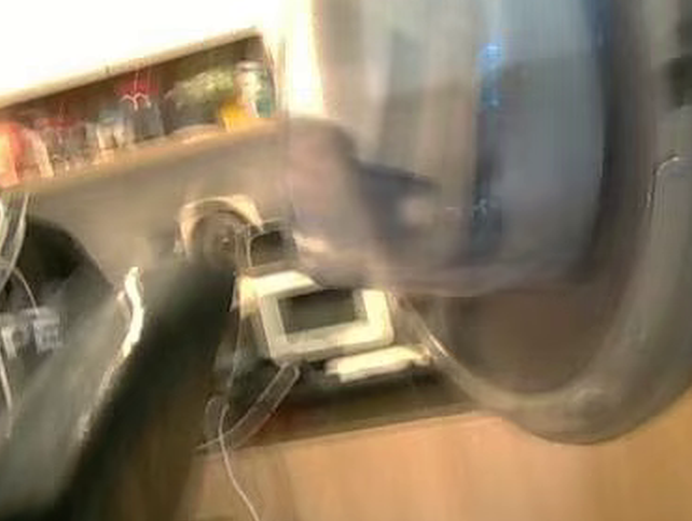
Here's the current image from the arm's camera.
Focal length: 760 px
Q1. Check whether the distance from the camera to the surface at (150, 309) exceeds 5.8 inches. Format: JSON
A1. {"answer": false}

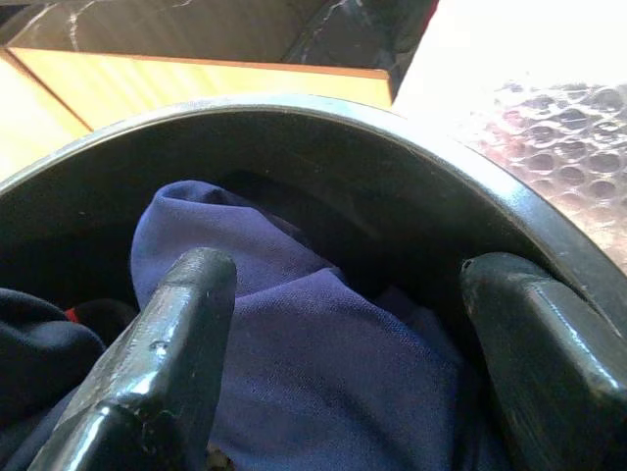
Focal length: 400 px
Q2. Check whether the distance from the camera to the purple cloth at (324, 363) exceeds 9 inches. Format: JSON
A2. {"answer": false}

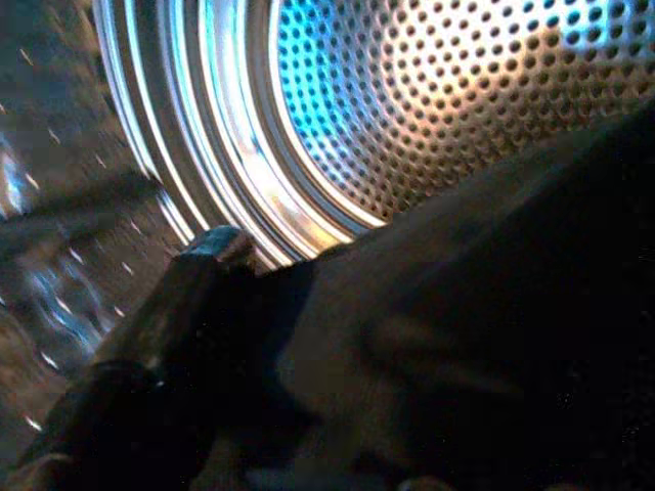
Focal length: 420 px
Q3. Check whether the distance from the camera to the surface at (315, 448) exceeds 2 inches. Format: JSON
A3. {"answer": true}

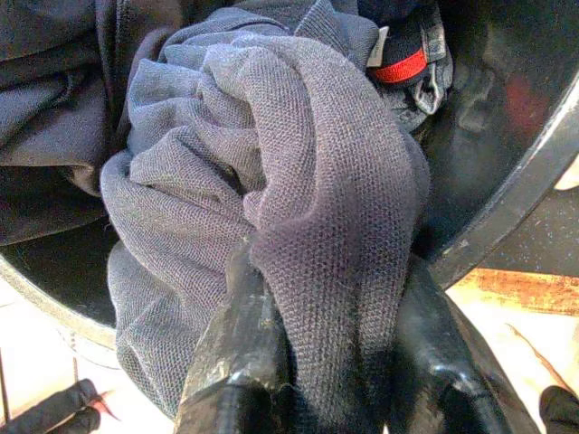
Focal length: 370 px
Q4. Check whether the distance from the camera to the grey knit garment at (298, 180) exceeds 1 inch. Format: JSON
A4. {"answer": true}

